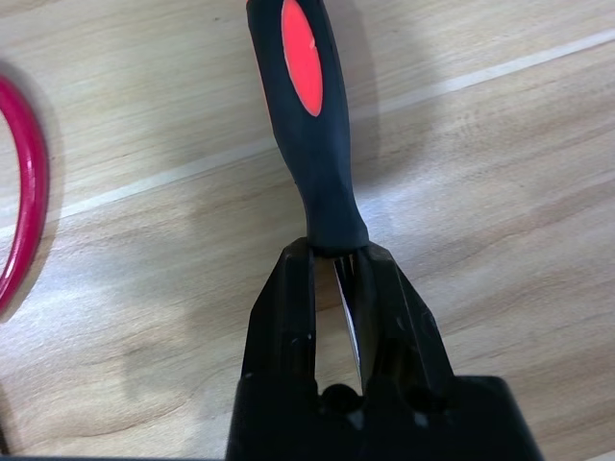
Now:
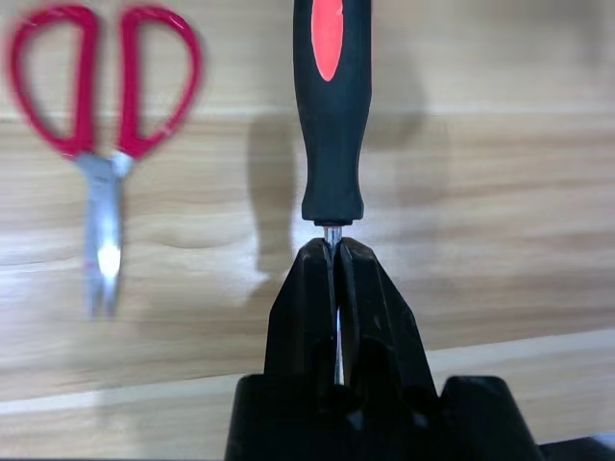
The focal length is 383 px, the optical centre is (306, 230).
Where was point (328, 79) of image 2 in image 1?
moved
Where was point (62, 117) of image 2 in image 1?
out of view
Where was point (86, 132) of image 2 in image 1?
out of view
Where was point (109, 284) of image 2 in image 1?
out of view
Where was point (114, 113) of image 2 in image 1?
out of view
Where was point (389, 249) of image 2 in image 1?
hidden
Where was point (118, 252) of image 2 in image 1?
out of view
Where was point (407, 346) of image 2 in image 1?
on the gripper
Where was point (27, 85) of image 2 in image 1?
out of view
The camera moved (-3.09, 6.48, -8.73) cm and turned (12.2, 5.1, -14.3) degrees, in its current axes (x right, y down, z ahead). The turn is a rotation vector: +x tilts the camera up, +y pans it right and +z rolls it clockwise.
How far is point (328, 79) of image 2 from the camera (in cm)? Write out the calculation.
In image 1: it moved, so can't triangulate
Depth ≈ 10.8 cm
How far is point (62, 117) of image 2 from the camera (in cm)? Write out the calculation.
In image 1: out of view, so can't triangulate
Depth ≈ 19.1 cm
